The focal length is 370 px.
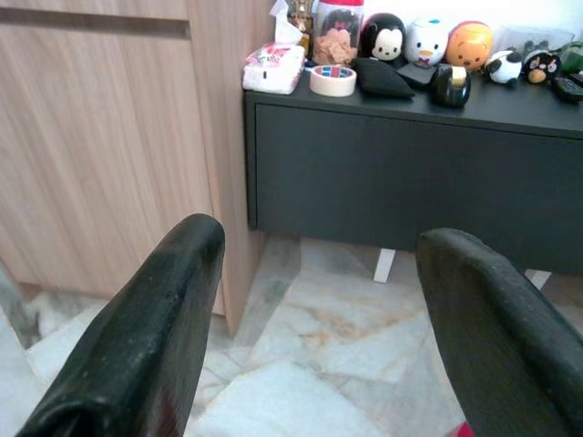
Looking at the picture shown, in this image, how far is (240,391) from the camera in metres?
0.816

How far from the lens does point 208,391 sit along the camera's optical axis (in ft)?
2.667

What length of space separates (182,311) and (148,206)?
2.208 ft

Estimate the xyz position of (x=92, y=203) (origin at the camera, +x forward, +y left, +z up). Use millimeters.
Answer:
(708, 387, 29)

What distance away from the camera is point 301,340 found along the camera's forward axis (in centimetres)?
92.2

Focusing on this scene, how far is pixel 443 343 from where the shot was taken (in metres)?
0.090

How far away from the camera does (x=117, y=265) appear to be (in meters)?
0.813

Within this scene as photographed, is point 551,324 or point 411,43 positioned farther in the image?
point 411,43

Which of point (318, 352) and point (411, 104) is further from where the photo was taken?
point (318, 352)

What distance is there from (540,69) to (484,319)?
100.2 cm

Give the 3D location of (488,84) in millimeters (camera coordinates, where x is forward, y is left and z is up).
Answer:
(824, -438, 302)

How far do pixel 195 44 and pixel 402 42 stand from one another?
0.583 metres

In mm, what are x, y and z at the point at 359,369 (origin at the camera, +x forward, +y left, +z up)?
(870, -155, -355)

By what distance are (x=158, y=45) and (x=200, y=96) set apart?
84mm

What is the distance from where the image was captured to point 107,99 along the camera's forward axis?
56.5cm

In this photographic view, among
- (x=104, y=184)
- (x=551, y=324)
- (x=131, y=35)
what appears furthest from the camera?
(x=104, y=184)

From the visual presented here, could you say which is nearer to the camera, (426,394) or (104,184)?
(104,184)

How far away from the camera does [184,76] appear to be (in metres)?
0.521

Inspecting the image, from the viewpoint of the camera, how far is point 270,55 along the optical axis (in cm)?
69.3

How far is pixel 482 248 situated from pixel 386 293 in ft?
3.325

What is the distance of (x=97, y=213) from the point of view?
28.49 inches

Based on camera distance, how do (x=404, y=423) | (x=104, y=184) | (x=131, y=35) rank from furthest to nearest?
(x=404, y=423), (x=104, y=184), (x=131, y=35)

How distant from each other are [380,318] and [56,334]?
815 millimetres
